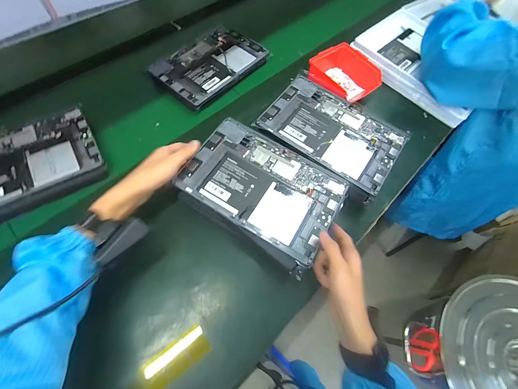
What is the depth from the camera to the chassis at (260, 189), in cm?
42.3
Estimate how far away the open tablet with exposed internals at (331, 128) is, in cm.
49.1
